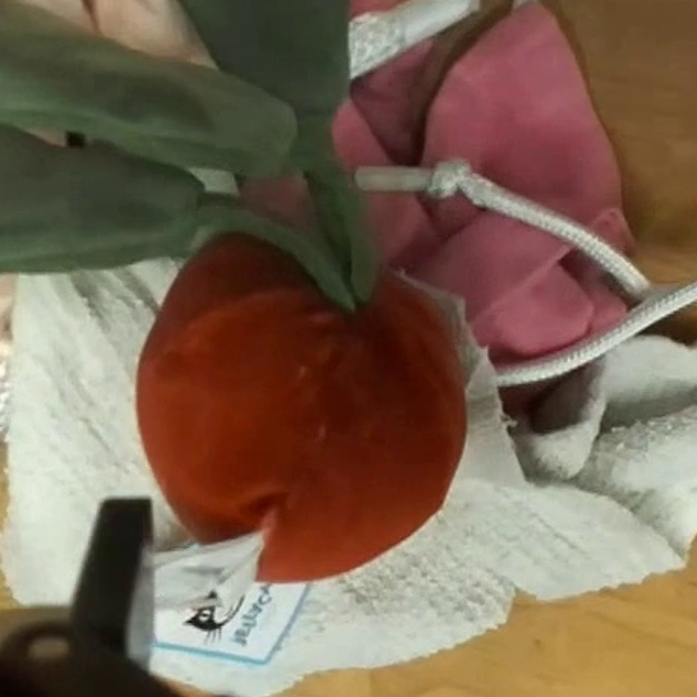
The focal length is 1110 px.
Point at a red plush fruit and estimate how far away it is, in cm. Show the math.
Position in the image: (304, 425)
Opposite edges: (138, 378), (457, 460)
Size in pixels = √((457 - 138)² + (460 - 378)²) = 329 px
Real size ≈ 6.7 cm
Distance = focal length × real size / size in pixels = 1110 × 6.7 / 329 = 22.6 cm
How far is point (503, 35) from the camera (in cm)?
30.3
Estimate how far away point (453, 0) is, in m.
0.298
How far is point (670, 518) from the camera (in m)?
0.338
